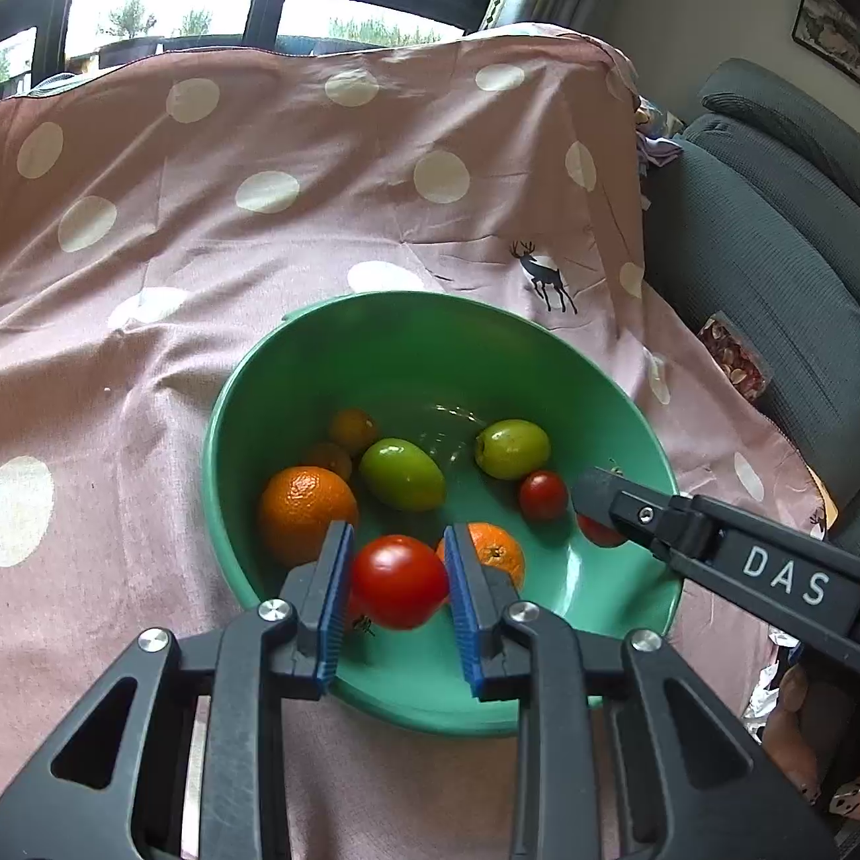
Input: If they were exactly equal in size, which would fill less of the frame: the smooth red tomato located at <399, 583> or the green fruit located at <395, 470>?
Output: the green fruit
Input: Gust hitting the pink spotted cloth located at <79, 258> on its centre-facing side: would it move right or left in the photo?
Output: left
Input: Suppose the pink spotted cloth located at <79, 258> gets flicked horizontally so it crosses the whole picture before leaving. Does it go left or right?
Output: right
